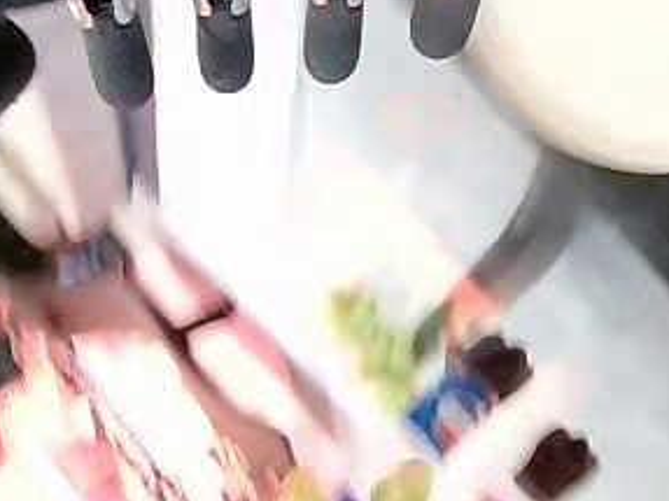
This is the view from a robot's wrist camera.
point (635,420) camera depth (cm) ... 65
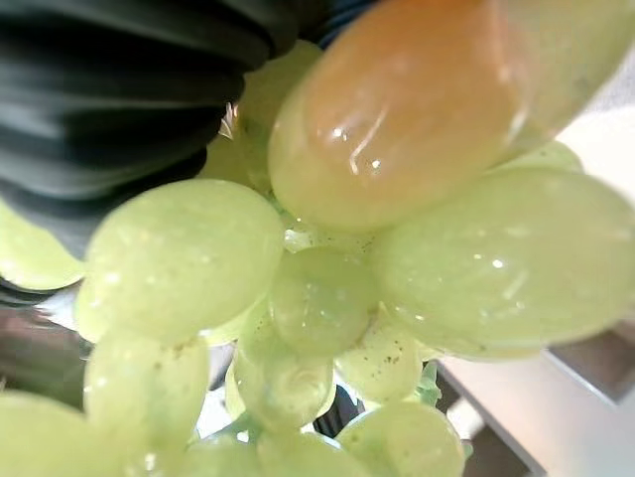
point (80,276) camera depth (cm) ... 7
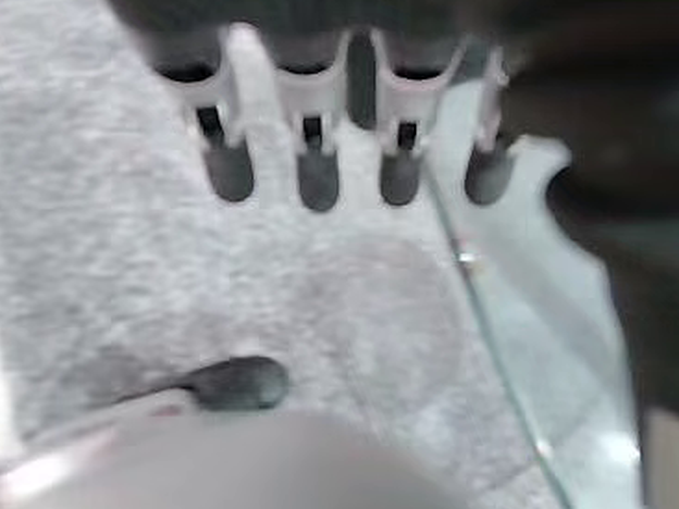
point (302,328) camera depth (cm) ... 66
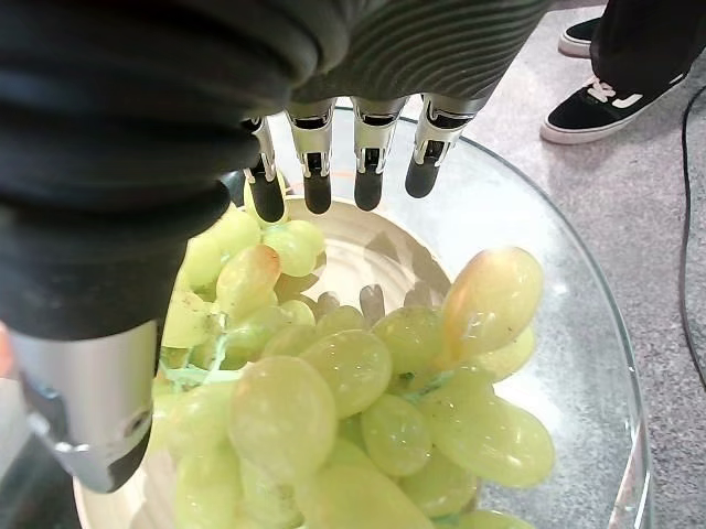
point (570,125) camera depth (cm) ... 69
